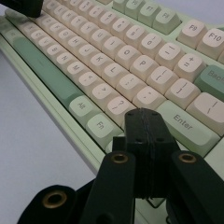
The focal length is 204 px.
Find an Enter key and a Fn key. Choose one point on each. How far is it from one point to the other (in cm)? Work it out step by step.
Enter key: pixel (186, 125), depth ≈ 12.3 cm
Fn key: pixel (102, 125), depth ≈ 13.6 cm
Offset across the image ≈ 5.1 cm
Depth offset = 13.6 − 12.3 = 1.3 cm
Straight-line distance = √(offset across the image² + depth offset²) = √(5.1² + 1.3²) = 5.3 cm
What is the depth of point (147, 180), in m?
0.075
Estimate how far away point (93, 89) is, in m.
0.157
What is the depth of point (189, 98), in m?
0.132
